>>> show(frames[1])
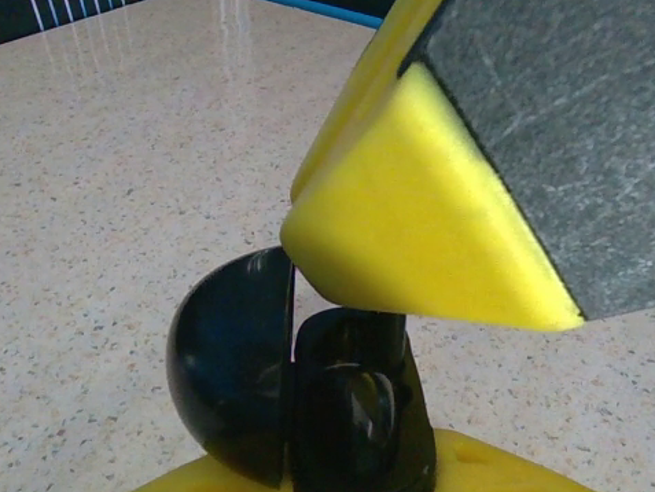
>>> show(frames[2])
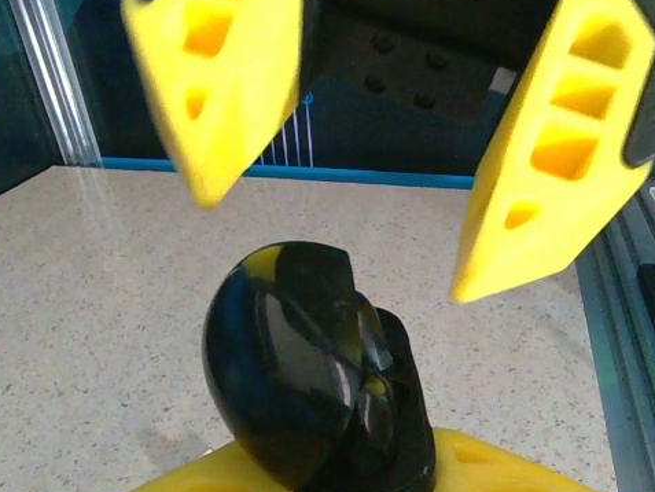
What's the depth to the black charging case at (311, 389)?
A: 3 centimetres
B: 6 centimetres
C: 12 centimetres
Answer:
B
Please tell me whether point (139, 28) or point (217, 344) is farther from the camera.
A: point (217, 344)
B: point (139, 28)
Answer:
B
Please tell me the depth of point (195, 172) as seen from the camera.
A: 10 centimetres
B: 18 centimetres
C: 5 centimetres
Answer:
A
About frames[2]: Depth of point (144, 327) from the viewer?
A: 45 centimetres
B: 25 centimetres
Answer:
A
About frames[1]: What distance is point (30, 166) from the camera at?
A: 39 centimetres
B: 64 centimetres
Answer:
A
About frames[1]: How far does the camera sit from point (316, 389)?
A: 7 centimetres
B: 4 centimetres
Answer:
A
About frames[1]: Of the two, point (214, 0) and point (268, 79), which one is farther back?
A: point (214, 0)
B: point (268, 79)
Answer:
A
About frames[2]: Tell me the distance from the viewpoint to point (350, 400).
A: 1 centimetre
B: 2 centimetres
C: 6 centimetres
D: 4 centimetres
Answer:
C
